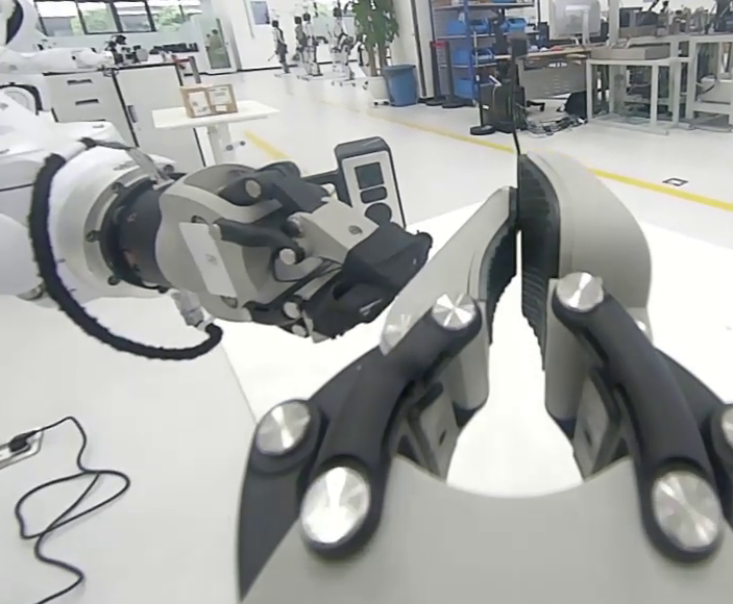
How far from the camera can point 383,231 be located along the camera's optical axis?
214 mm

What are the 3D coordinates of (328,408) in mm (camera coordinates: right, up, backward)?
(-4, -15, -83)

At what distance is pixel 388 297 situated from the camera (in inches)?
8.19

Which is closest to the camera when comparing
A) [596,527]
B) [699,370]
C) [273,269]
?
[596,527]

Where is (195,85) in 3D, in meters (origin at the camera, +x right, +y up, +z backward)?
(-0.948, 1.248, -2.854)

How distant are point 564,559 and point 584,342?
3.1 cm

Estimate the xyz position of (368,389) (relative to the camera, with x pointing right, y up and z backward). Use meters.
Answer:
(0.001, -0.012, -0.078)

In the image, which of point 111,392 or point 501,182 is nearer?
point 111,392

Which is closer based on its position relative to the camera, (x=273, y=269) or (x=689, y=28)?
(x=273, y=269)

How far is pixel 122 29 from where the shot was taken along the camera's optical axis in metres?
7.068

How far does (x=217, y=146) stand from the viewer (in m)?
2.972

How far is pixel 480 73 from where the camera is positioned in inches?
166.16

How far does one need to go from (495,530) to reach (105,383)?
6.580 ft

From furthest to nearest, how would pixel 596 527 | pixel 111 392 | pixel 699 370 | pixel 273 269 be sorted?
pixel 111 392 → pixel 699 370 → pixel 273 269 → pixel 596 527

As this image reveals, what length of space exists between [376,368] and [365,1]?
5980 millimetres

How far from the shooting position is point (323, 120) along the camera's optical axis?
5385 millimetres

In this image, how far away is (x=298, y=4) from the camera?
6.964 meters

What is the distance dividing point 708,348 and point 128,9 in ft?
28.362

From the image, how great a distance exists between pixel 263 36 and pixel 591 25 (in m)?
5.331

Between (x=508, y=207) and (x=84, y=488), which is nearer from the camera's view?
(x=508, y=207)

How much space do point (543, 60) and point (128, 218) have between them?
451.3cm

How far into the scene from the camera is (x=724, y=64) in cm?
294.2

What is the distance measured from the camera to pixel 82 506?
1491mm
